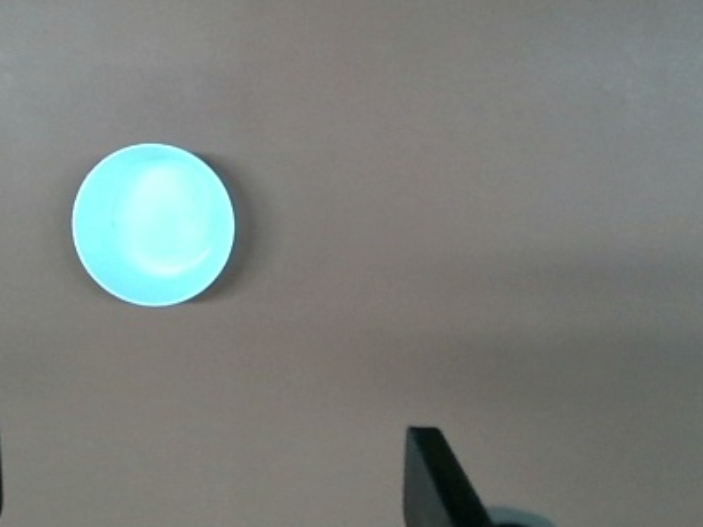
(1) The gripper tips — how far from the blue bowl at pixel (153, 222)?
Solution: 0.39 m
